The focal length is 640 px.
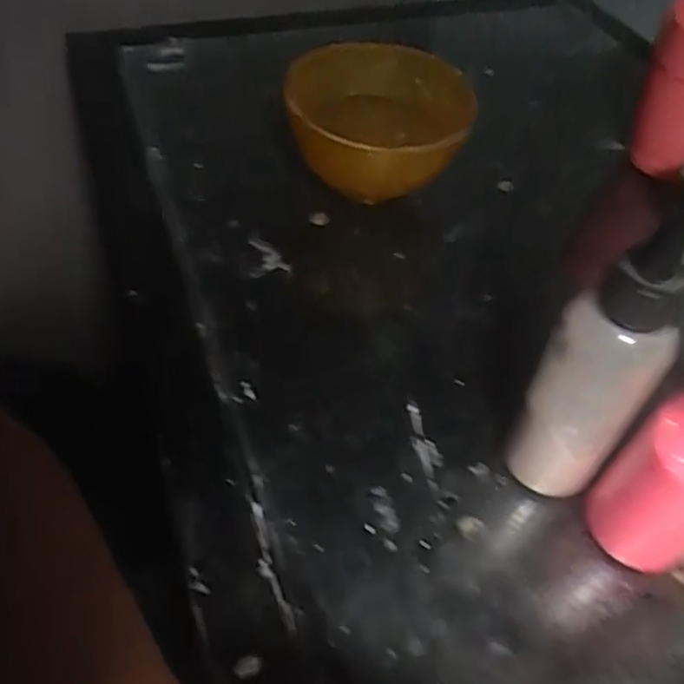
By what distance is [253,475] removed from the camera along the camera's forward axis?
0.920ft

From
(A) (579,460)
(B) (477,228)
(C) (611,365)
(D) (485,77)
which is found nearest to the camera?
(C) (611,365)

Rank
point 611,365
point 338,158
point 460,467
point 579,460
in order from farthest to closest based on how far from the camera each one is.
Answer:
1. point 338,158
2. point 460,467
3. point 579,460
4. point 611,365

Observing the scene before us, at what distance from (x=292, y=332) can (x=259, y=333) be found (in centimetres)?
1.8

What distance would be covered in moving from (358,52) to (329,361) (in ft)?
0.63

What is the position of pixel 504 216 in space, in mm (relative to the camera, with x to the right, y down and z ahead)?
(101, -78, 395)

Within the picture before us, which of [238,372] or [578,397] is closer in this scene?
[578,397]

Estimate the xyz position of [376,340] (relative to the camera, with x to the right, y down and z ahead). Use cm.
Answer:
(1.8, -0.1, 33.5)

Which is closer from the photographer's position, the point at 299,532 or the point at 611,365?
the point at 611,365

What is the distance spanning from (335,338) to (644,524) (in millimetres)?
165

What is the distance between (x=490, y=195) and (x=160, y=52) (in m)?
0.27

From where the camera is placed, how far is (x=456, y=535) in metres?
0.27

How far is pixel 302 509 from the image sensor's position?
27.3cm

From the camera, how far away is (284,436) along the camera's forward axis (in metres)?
0.29

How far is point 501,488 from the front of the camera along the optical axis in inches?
11.28

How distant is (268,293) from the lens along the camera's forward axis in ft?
1.13

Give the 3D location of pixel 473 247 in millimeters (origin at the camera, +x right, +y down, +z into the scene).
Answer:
(77, -55, 374)

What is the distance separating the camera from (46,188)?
1.846ft

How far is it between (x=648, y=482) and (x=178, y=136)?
34.7 centimetres

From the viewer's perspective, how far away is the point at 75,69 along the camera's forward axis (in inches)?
20.13

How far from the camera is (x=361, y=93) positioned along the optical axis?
38.9 cm

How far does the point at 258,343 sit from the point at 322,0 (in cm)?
36.7

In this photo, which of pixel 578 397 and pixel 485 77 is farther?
pixel 485 77
